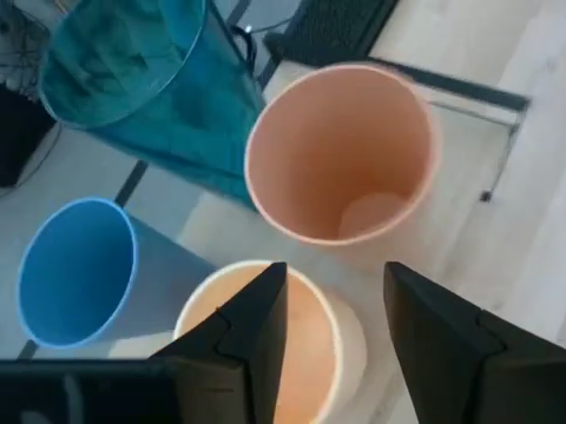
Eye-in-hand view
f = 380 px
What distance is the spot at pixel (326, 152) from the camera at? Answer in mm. 204 mm
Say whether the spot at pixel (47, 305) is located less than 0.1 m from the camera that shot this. no
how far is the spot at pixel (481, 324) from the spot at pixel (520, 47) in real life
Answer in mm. 463 mm
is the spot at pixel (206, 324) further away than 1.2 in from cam yes
